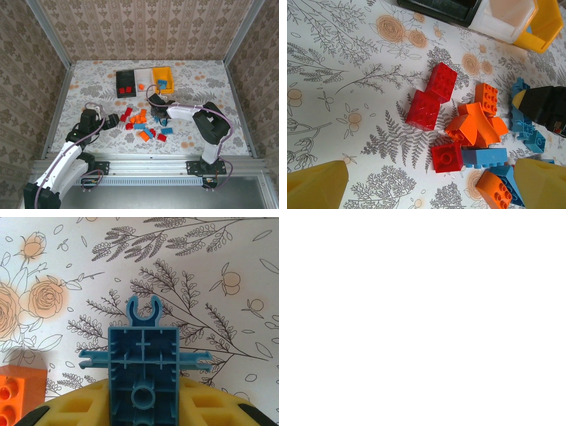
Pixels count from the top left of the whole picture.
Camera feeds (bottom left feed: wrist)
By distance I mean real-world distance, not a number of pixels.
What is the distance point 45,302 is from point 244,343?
0.130m

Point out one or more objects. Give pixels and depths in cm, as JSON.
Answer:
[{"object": "blue lego", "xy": [143, 365], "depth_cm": 7.8}, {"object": "orange brick", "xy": [17, 391], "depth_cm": 9.7}]

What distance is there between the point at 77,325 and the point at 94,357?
42 millimetres

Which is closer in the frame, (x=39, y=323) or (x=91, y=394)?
(x=91, y=394)

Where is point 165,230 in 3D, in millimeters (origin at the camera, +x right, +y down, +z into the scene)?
(15, -57, 106)

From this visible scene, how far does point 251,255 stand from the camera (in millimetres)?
97

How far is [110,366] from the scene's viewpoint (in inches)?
2.95

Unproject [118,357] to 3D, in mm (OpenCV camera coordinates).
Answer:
(-10, 16, 78)

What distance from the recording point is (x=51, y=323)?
11.6cm

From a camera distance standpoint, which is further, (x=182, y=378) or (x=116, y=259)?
(x=116, y=259)

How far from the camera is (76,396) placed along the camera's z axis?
0.071 metres

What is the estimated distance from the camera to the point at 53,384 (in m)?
0.115

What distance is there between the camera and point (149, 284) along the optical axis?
0.106 m

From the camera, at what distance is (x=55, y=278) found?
0.117m

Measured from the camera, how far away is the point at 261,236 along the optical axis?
97mm

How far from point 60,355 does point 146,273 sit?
0.079 m

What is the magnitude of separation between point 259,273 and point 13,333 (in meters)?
0.166
